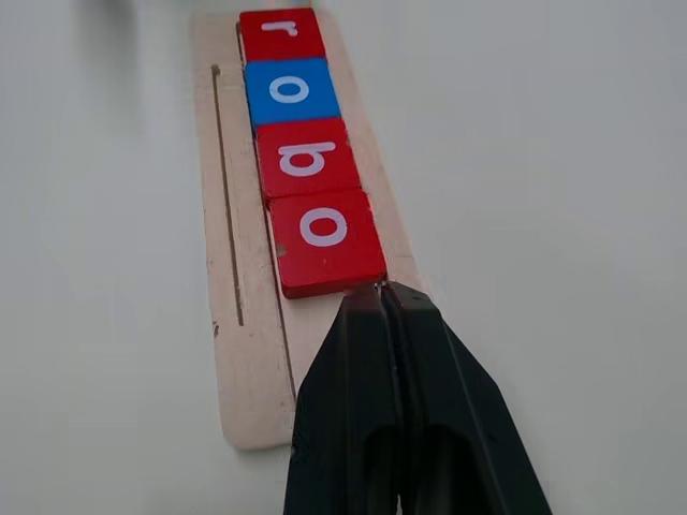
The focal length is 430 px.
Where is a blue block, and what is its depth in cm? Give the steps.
Position in the image: (287, 90)
Edge pixels: (248, 95), (332, 83)
Apparent size = sqrt((332 - 248)**2 + (95 - 83)**2) = 85 px
Actual size ~ 3.1 cm
Depth = focal length * actual size / apparent size = 430 * 3.1 / 85 = 15.7 cm
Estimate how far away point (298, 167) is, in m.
0.14
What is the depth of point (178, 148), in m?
0.15
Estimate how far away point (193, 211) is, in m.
0.14
